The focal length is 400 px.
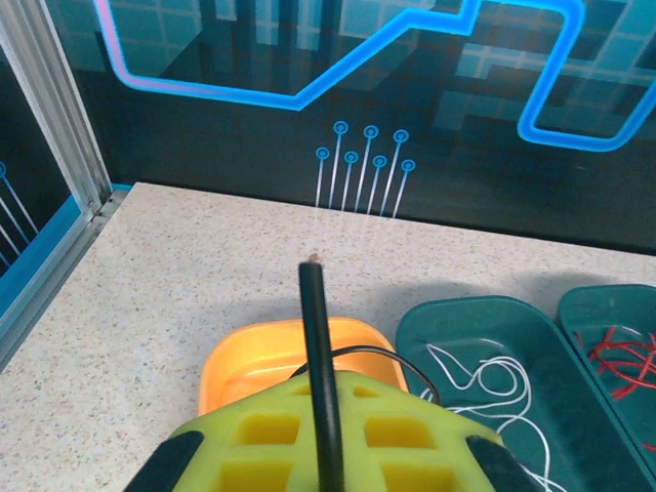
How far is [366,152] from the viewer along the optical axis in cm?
50.2

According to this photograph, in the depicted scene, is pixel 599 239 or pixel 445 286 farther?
pixel 599 239

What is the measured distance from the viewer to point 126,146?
0.530 metres

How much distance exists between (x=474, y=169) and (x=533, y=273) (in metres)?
0.157

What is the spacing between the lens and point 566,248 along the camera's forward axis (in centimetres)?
55.9

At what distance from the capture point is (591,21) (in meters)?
0.380

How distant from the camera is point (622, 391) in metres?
0.389

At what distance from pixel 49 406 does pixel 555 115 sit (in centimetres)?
58.7

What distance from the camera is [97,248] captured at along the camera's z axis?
1.557ft

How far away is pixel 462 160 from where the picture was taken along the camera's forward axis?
1.631ft

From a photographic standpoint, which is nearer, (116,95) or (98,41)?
(98,41)

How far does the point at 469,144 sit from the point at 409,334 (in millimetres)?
248

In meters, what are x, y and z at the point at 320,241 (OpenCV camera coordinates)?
(-0.010, -0.005, 0.520)

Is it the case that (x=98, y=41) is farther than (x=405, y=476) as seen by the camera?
Yes

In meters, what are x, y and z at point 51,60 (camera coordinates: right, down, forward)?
(-0.308, -0.206, 0.440)

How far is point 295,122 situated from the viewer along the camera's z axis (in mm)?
483

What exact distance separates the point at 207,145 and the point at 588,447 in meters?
0.518
